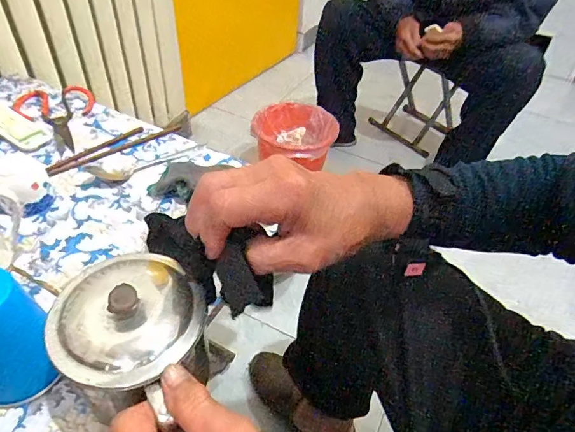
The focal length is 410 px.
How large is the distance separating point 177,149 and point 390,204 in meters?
0.397

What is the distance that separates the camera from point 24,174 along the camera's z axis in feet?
1.626

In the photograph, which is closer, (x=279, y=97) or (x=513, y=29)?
(x=513, y=29)

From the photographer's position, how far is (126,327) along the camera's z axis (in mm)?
294

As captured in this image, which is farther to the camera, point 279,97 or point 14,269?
point 279,97

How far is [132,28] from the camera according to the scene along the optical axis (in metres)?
1.046

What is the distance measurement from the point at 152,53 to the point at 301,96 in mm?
968

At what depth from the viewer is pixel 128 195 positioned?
54.4 centimetres

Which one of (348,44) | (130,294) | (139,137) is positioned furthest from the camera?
(348,44)

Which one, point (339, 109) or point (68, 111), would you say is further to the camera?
point (339, 109)

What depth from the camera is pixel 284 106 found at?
132.3 centimetres

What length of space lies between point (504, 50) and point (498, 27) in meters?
0.076

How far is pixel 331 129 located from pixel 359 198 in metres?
1.036

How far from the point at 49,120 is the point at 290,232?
54.0 centimetres

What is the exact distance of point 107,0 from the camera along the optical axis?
95.0cm

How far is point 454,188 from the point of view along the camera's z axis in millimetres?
353

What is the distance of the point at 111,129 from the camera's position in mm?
649

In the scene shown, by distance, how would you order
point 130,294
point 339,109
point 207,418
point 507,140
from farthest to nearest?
point 507,140, point 339,109, point 130,294, point 207,418

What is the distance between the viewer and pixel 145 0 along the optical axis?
1.028 metres

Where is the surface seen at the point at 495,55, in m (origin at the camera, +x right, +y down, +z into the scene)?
(0.637, -0.491, 1.261)

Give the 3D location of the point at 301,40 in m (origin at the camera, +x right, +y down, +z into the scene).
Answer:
(0.079, -1.009, 2.375)

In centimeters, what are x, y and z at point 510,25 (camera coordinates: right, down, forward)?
(64.7, -55.1, 119.7)

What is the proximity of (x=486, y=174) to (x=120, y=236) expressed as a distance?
0.404 meters
